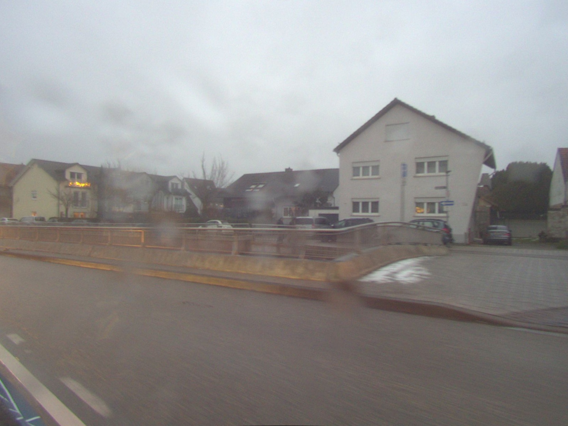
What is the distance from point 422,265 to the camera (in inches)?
329

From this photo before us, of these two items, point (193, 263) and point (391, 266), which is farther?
point (193, 263)

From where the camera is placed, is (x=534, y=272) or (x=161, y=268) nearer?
(x=534, y=272)

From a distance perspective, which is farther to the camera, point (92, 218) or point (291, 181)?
point (92, 218)

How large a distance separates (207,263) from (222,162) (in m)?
17.6

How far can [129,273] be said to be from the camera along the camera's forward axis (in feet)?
31.3

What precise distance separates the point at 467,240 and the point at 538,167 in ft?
100

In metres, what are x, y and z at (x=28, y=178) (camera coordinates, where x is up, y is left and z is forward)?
(4.76, 36.39, 50.64)

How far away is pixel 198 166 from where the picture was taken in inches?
926

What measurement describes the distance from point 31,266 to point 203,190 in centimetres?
1340

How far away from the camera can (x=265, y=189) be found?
4608 cm

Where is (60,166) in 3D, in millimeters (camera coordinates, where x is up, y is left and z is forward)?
(6606, 32689, 51769)

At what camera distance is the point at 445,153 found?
2411 centimetres

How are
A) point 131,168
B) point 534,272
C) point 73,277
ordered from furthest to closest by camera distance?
point 131,168, point 73,277, point 534,272

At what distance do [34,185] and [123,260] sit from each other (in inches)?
1943

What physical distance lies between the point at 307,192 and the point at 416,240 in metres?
25.8

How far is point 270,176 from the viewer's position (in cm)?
5011

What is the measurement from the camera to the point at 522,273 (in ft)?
24.0

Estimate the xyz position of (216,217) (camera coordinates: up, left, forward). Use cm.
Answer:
(-43, 724, 3823)

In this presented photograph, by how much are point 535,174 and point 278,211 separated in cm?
3313

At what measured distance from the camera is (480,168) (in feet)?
75.6

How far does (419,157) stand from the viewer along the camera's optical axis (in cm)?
2507

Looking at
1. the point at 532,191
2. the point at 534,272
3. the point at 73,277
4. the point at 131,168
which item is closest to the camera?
the point at 534,272
